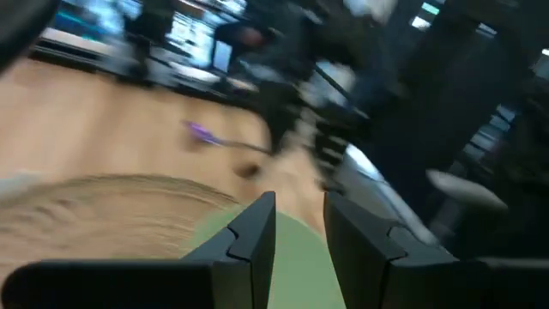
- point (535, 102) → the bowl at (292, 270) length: 203.3 centimetres
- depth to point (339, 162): 83.8 centimetres
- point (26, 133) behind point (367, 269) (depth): 29.3 centimetres
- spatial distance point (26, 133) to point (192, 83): 33.2 centimetres
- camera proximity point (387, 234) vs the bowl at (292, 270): point (387, 234)
